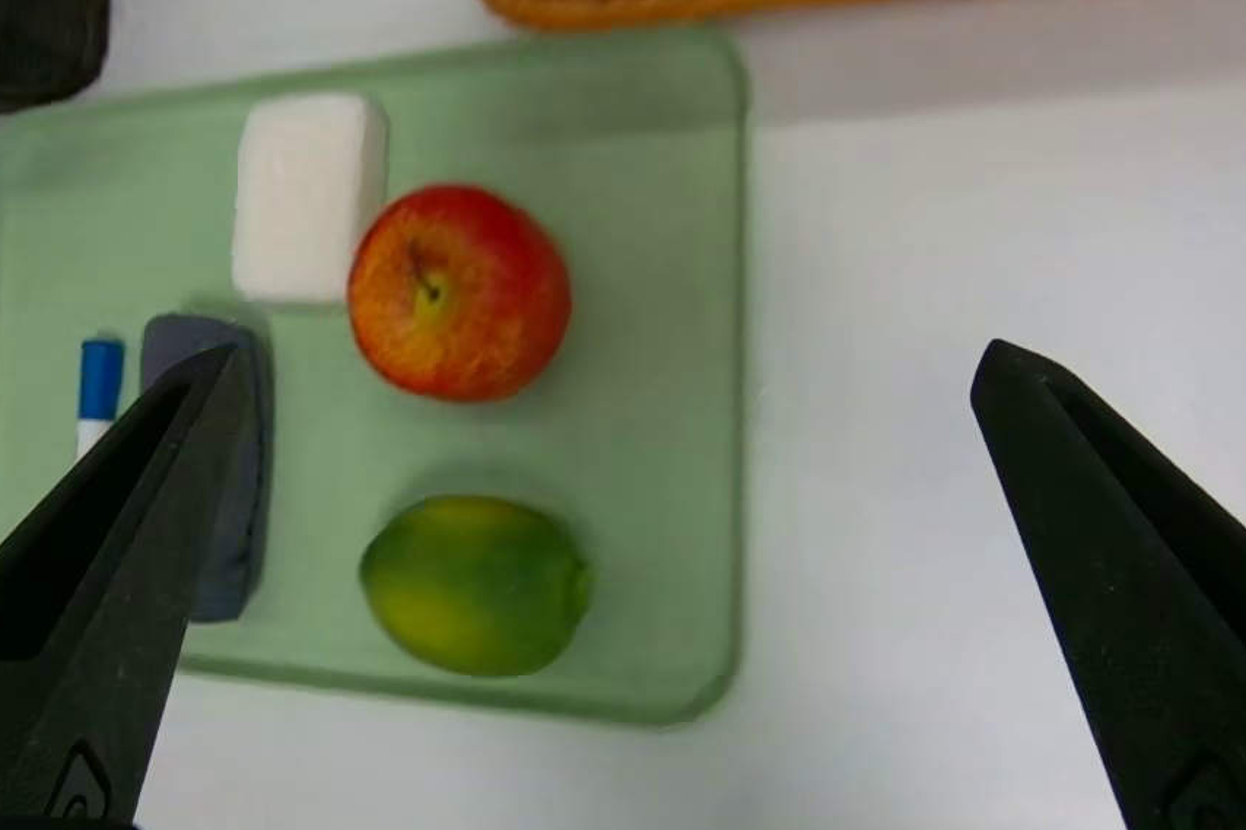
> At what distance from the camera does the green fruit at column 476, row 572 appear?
12.5 inches
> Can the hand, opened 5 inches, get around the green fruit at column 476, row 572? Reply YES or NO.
YES
